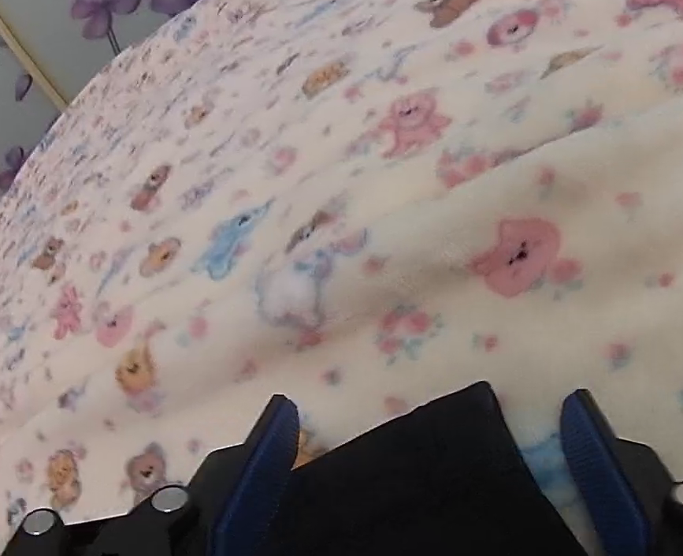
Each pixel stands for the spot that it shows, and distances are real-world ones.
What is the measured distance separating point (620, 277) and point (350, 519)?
0.304ft

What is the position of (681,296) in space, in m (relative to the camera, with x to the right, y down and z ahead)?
(0.081, 0.005, 0.096)

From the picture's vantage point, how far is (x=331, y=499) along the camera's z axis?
0.383 ft

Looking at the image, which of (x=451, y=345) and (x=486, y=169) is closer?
(x=451, y=345)

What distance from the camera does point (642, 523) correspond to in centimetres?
5.9

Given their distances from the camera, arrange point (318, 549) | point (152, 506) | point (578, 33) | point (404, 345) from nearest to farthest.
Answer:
point (152, 506)
point (318, 549)
point (404, 345)
point (578, 33)

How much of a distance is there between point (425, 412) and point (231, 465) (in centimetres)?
5.3

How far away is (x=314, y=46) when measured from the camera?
1.094 ft

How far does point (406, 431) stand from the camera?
117mm

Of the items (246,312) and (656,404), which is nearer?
(656,404)

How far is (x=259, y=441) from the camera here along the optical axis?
0.097 meters

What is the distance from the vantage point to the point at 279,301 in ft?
0.555

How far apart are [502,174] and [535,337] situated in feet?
0.172

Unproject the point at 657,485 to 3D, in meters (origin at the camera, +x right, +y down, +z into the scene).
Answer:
(0.053, 0.037, 0.066)

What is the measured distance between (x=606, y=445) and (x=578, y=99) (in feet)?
0.404

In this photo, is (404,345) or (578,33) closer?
(404,345)

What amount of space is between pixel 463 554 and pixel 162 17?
1946 mm

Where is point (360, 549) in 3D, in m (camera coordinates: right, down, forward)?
(0.002, 0.067, 0.107)

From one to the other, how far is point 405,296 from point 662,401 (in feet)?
0.266

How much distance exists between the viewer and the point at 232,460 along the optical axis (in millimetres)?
90

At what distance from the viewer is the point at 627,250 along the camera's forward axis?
0.365 ft

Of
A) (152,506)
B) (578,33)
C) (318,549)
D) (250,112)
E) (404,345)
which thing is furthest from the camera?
(250,112)

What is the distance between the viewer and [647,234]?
4.30 inches
